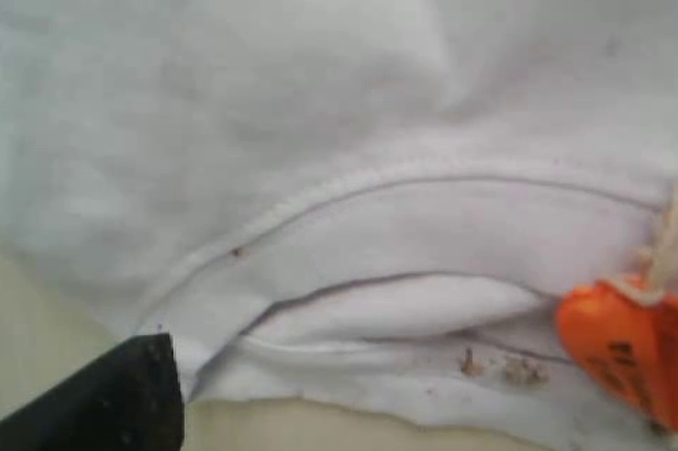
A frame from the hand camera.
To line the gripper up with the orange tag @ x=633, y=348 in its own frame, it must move 1 cm up.
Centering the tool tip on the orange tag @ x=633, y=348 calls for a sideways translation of 3 cm right.
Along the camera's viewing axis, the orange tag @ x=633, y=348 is 11 cm out.
